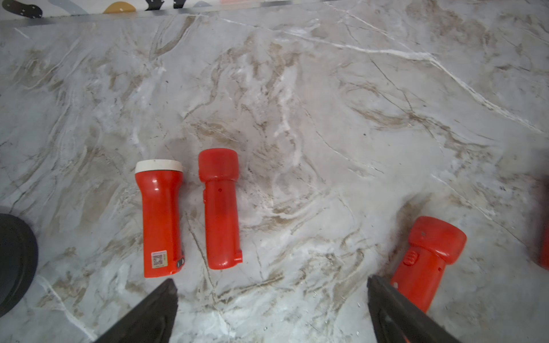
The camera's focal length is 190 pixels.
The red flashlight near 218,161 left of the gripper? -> yes
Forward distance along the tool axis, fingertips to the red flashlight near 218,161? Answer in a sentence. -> For the fingertips to be even with the red flashlight near 218,161, the arm must advance 5.2 in.
